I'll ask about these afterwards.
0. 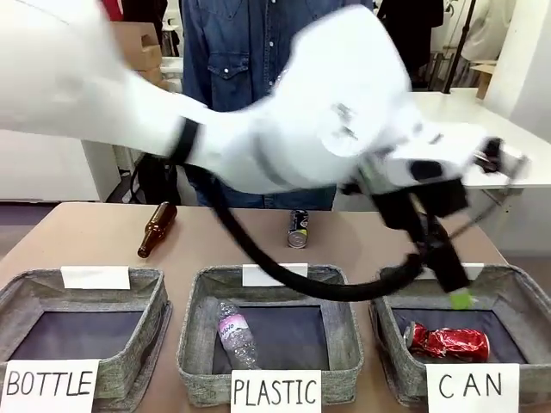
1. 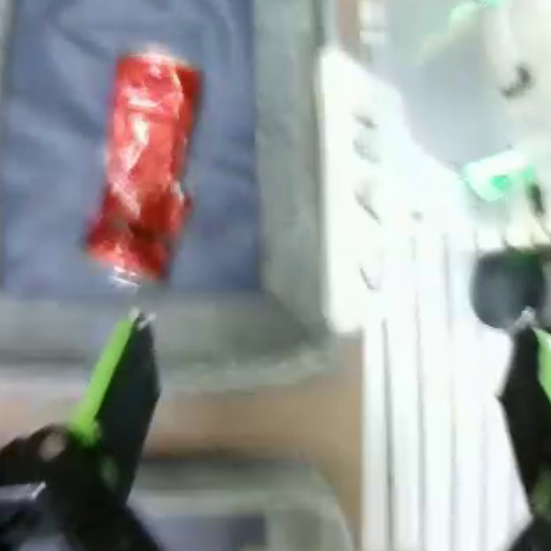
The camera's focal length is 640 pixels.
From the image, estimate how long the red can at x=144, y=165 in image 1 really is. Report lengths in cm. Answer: 12.5
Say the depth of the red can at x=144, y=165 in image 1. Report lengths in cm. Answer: 33.6
